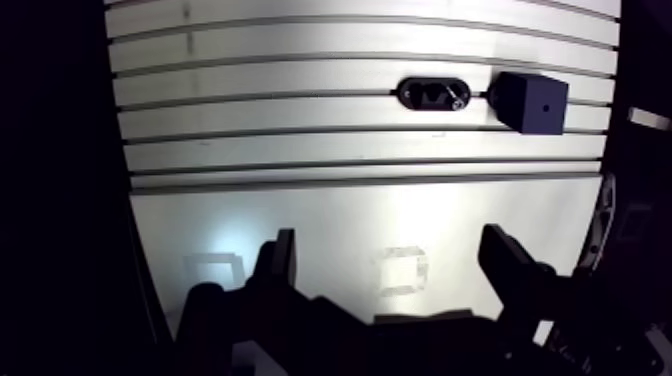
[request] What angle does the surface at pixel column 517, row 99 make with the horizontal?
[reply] Around 85 degrees
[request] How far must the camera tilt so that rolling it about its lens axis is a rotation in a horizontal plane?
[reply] Around 22 degrees
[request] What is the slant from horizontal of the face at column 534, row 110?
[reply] Around 2 degrees
